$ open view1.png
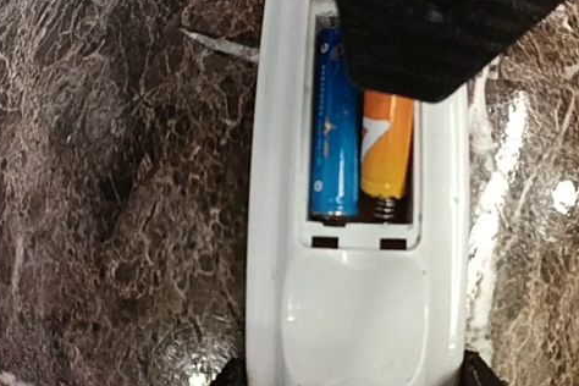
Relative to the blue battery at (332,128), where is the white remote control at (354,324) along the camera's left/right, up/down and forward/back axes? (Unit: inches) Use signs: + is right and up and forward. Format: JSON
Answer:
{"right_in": 0.2, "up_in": -1.5, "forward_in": -0.3}
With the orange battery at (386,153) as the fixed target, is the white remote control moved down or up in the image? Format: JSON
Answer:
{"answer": "up"}
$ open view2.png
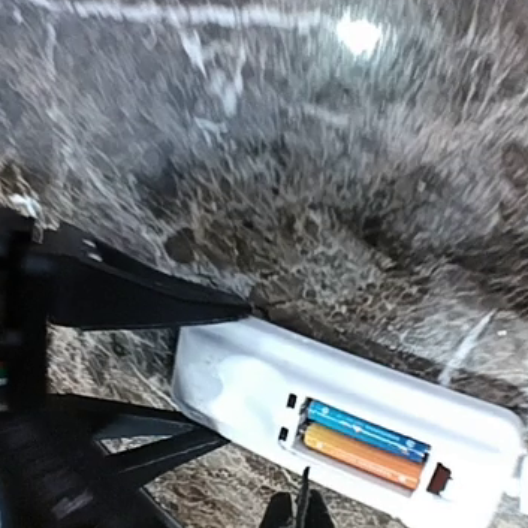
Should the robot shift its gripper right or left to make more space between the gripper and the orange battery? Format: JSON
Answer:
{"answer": "left"}
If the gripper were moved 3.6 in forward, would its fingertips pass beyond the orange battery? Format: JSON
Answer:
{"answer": true}
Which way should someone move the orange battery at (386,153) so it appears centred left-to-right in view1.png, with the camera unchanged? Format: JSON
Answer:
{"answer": "left"}
